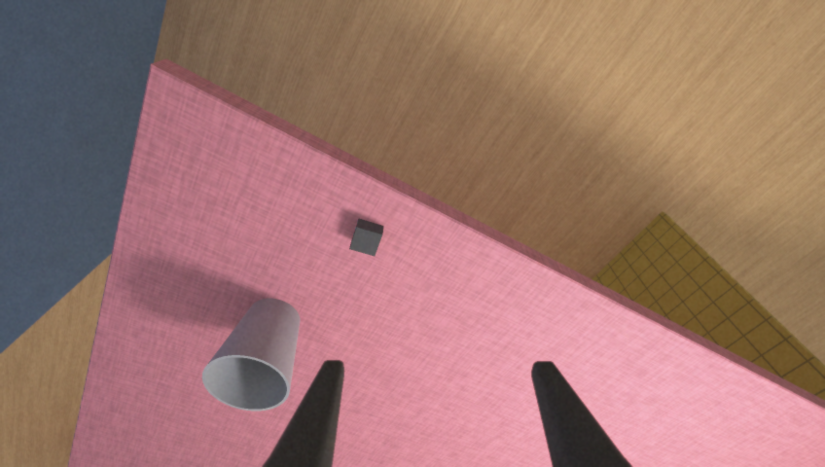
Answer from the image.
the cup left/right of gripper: Left
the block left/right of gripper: Left
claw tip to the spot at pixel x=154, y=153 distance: 37.8 cm
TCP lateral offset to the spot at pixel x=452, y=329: 4.3 cm right
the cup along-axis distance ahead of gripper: 19.5 cm
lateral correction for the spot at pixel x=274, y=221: Left
